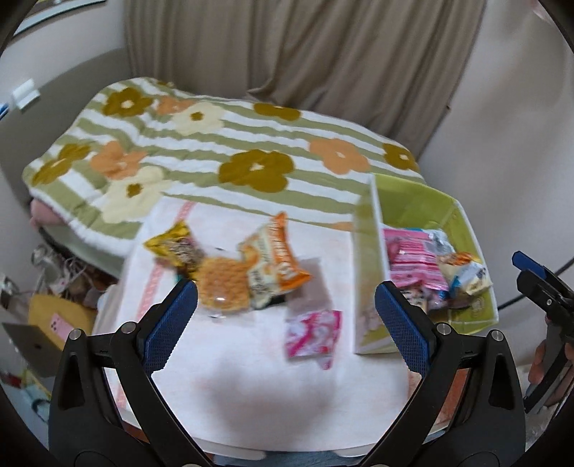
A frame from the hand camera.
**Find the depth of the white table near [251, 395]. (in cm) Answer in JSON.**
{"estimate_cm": 23.6}

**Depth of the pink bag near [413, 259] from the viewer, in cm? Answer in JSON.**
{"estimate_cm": 27.2}

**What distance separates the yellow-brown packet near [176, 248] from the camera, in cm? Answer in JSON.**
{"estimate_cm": 30.5}

